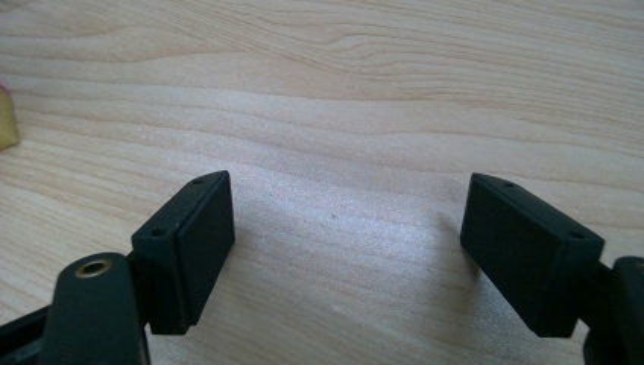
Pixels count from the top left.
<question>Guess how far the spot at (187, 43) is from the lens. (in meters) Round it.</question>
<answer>about 0.15 meters</answer>
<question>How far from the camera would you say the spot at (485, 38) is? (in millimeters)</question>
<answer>about 150 millimeters</answer>
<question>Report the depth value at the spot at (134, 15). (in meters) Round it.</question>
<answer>about 0.15 meters</answer>
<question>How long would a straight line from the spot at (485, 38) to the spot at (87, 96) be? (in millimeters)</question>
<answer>about 172 millimeters</answer>
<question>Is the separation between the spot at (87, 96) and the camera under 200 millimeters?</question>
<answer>yes</answer>
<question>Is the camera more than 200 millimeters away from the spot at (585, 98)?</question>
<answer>no</answer>
